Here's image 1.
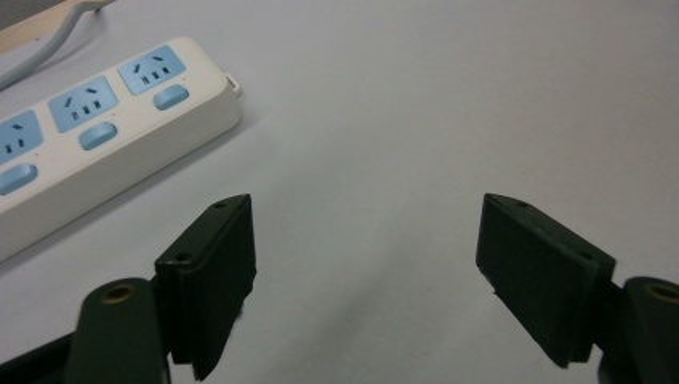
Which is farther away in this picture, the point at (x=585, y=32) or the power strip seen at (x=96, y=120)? The point at (x=585, y=32)
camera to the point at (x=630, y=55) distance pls 8.8 in
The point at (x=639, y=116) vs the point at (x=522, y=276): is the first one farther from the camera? Yep
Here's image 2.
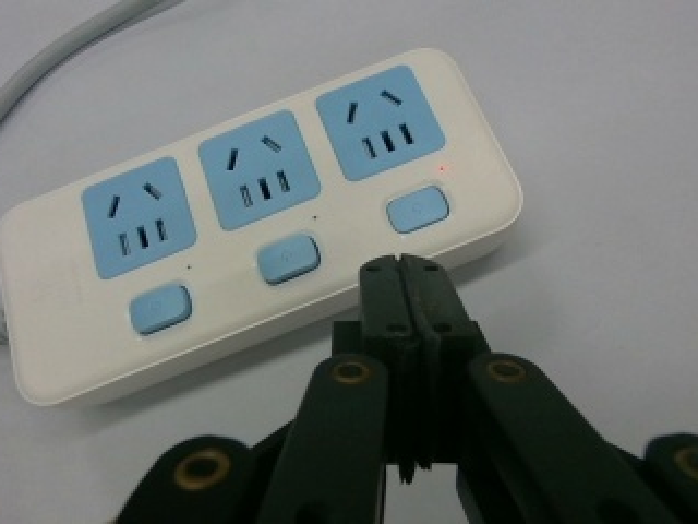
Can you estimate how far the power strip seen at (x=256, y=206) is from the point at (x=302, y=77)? 3.0 in
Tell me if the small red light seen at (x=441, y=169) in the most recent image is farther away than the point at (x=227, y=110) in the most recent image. Nope
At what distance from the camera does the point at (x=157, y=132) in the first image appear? 7.3 in
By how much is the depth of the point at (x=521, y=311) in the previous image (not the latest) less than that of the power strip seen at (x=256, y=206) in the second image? 2.7 in
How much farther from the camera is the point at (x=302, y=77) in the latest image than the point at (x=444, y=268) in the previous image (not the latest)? 1.5 in
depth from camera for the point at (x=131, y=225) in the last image 6.1 in
